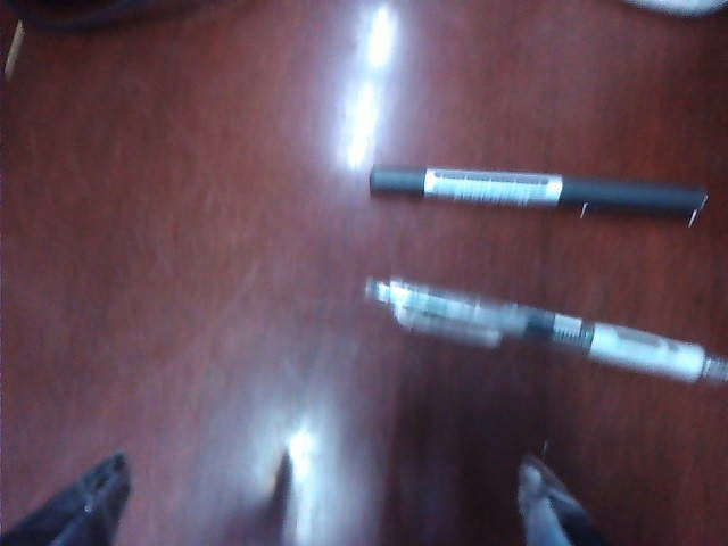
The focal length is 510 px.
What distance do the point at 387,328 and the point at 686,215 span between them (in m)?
0.133

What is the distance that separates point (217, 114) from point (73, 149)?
0.065 meters

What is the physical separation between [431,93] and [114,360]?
0.175 m

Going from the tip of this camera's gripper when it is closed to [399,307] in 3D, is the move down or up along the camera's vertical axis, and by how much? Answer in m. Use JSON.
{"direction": "up", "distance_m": 0.025}

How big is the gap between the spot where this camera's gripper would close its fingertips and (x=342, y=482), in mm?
99

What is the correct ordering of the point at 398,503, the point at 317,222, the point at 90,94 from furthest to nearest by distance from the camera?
the point at 90,94, the point at 317,222, the point at 398,503

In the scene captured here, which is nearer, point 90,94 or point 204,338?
point 204,338

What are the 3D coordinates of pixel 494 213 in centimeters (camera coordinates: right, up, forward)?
(5.1, 2.6, 21.8)

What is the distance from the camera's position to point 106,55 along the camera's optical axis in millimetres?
246

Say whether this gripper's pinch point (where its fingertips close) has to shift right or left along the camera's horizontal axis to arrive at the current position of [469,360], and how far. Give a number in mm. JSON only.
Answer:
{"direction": "right", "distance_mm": 46}

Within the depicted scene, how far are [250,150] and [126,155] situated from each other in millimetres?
55

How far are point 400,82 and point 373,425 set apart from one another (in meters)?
0.153

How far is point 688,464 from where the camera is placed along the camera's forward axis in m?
0.187

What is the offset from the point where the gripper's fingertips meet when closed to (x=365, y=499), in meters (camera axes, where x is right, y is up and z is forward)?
(0.006, -0.043, 0.090)

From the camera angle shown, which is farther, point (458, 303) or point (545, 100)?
point (545, 100)

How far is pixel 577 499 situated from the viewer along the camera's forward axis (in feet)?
0.603

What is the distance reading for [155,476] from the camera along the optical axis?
0.188 metres

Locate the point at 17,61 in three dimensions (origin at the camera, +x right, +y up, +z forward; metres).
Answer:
(-0.170, 0.101, 0.246)

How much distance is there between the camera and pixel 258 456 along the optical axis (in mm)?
190

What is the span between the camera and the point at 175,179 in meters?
0.225

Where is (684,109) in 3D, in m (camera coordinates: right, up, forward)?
(0.139, 0.074, 0.231)

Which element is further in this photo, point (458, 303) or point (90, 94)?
point (90, 94)

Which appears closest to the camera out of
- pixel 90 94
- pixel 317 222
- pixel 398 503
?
pixel 398 503

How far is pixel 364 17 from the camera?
0.250 metres

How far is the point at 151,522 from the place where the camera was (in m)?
0.184

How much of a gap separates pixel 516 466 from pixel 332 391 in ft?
0.237

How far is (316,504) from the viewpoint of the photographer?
0.606ft
